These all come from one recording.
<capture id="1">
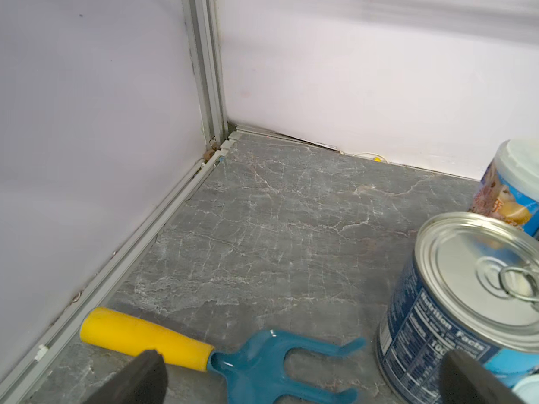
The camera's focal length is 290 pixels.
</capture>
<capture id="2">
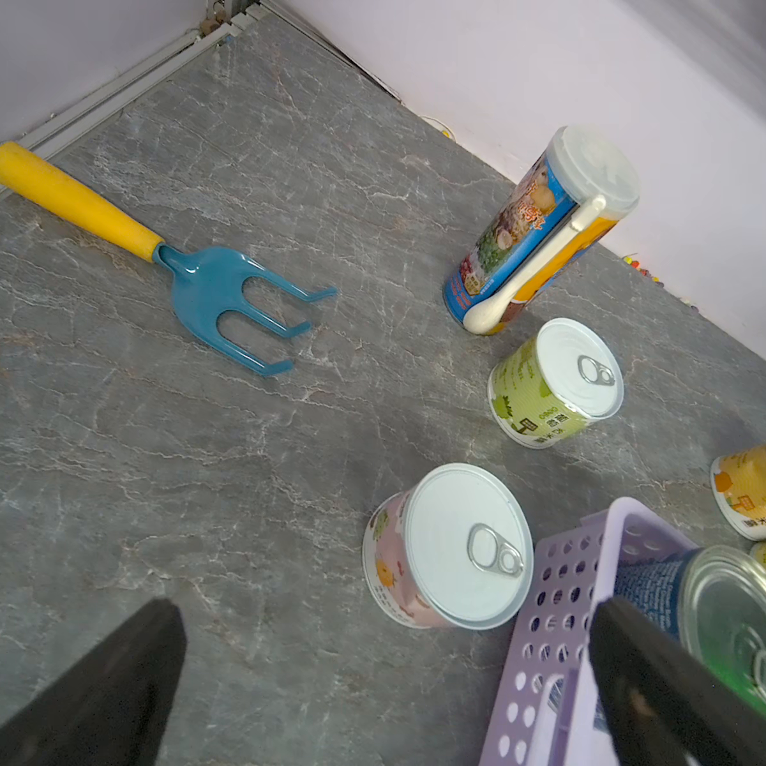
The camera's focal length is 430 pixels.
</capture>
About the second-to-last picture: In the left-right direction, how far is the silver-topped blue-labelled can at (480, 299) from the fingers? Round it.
10 cm right, more or less.

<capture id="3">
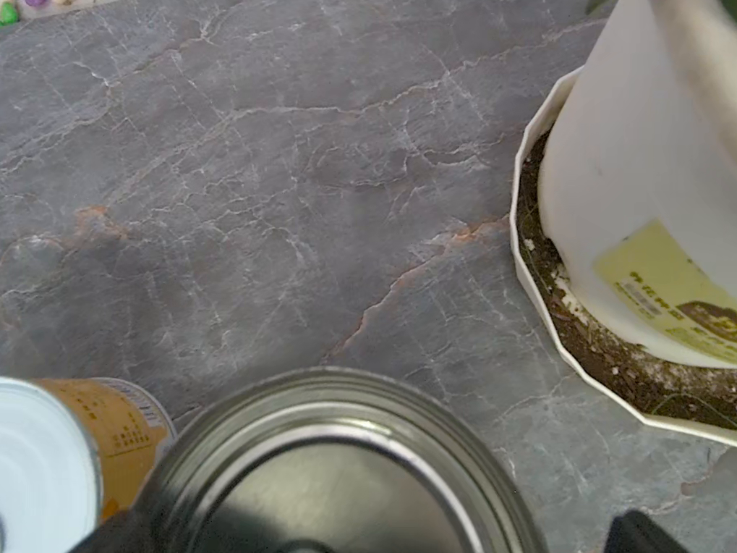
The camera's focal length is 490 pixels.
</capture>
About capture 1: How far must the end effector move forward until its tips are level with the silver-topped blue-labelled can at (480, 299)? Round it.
5 cm.

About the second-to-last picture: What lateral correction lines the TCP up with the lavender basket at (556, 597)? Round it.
11 cm right.

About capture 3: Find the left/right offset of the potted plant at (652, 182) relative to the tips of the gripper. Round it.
Roughly 7 cm right.

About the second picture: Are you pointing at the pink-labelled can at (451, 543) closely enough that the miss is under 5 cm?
no

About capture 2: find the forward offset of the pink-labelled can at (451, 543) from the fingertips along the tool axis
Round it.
10 cm more.

